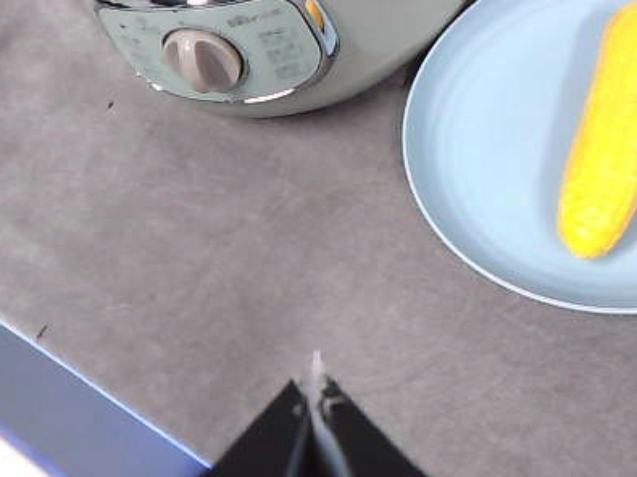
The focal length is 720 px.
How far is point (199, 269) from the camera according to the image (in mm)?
411

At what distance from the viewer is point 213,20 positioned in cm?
33.6

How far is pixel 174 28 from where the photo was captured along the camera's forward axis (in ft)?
1.139

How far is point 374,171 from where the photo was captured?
40.4 centimetres

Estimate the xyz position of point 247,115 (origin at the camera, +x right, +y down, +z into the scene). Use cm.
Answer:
(-4.1, -7.1, 41.8)

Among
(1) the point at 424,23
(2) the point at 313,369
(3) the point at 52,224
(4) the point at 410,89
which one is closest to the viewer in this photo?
(2) the point at 313,369

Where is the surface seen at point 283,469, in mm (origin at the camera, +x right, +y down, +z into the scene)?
(-5, 30, 93)

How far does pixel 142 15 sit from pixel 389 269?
174mm

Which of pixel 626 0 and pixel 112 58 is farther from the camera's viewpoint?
pixel 112 58

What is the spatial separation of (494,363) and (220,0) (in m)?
0.208

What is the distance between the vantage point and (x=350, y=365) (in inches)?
14.17

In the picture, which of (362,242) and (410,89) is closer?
(362,242)

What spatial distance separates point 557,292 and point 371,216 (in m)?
0.106

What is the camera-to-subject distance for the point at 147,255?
0.426 m

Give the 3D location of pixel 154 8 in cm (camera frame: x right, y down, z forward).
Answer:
(-7.7, -10.7, 34.2)

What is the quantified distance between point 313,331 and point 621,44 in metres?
0.203

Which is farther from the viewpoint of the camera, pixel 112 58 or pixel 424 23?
pixel 112 58

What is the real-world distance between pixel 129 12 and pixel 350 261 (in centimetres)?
16.5

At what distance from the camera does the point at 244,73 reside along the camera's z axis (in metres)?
0.364

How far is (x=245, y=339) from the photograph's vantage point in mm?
383

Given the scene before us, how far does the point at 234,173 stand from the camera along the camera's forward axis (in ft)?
1.416

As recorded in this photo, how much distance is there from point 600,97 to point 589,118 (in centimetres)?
1.1

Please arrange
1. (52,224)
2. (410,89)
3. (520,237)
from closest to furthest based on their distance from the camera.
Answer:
(520,237), (410,89), (52,224)
